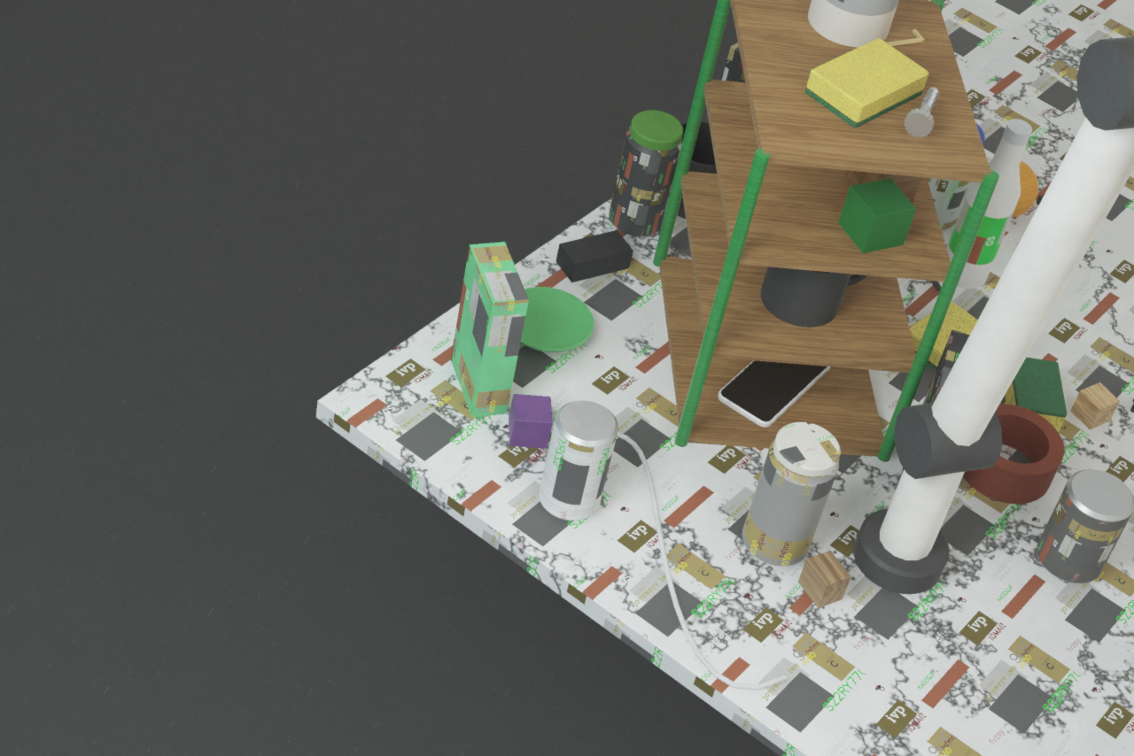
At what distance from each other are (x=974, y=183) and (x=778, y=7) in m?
0.420

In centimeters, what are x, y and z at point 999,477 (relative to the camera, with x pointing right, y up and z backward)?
(47.9, -11.0, -228.4)

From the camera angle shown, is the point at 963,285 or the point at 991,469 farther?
the point at 963,285

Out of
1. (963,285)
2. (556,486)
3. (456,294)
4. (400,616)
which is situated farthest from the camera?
(456,294)

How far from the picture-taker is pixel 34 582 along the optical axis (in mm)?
2805

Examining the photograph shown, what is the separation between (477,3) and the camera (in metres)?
3.958

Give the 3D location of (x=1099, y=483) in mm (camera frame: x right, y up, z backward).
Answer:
(565, -112, -2191)

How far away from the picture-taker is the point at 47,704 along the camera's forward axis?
105.04 inches

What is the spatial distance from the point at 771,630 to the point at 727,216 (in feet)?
1.413

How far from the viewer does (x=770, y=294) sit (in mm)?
2244

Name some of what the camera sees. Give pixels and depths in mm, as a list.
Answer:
- bolt (922, 116): 2054 mm
- hex key (910, 41): 2187 mm

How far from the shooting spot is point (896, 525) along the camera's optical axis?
2.151 meters

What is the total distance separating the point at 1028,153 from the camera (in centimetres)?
279.4

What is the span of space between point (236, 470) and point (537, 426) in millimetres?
904

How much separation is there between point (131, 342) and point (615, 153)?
98.3 centimetres

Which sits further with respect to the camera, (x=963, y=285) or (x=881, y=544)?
(x=963, y=285)

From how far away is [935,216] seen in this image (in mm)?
2203

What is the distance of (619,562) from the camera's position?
84.75 inches
